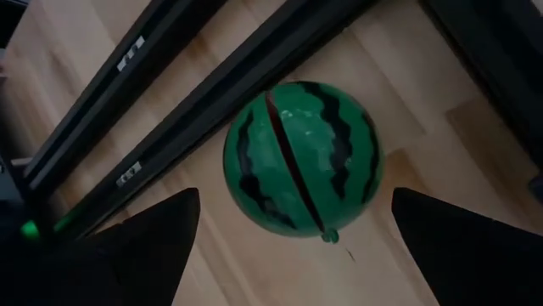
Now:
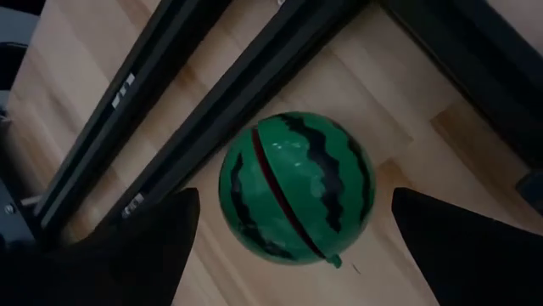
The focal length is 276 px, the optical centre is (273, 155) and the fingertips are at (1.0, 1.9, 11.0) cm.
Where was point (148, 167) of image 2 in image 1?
[149, 136]
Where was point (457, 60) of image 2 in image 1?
[483, 53]
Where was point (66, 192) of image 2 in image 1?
[59, 156]
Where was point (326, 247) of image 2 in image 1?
[327, 218]
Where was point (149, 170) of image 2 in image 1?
[150, 140]
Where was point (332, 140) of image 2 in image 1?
[345, 110]
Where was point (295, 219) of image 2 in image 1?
[302, 184]
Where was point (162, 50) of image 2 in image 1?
[176, 15]
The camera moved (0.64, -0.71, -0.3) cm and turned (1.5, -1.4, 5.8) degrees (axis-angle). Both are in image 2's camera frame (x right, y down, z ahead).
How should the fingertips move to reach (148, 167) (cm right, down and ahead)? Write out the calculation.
Match in image 1: (149, 136)
Lens distortion: small
Corrected for the turn = (149, 136) rotated by (-1.5, 1.4, -5.8) degrees = (156, 156)
Disparity in y = 156 - 167 = -11 px
Pixels from centre = 156 - 155 = 1 px
Depth = (focal length * move down - pixels from centre * move ahead) / disparity = (276 * (-0.71) - 1 * (-0.3)) / (-11) = (-195.96 - (-0.3)) / (-11) = -195.66 / (-11) = 17.8 cm
Right of the camera = (x - centre x) * depth / focal length = (148 - 273) * 17.8 / 276 = -8.1 cm
Down from the camera = (y - centre y) * depth / focal length = (167 - 155) * 17.8 / 276 = 0.8 cm
Offset = (right, down, depth) - fingertips = (-8.1, 0.8, 17.8) - (1.0, 1.9, 11.0) = (-9.1, -1.1, 6.8) cm
Between the fingers? no
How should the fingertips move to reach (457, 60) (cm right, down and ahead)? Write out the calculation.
Match in image 1: (483, 53)
Lens distortion: small
Corrected for the turn = (483, 53) rotated by (-1.5, 1.4, -5.8) degrees = (480, 38)
Disparity in x = 480 - 457 = 23 px
Pixels from centre = 480 - 273 = 207 px
Depth = (focal length * move right - pixels from centre * move ahead) / disparity = (276 * 0.64 - 207 * (-0.3)) / 23 = (176.64 - (-62.1)) / 23 = 238.74 / 23 = 10.4 cm
Right of the camera: about 7.1 cm
Down from the camera: about -3.6 cm
Offset = (right, down, depth) - fingertips = (7.1, -3.6, 10.4) - (1.0, 1.9, 11.0) = (6.1, -5.5, -0.6) cm
Between the fingers? no
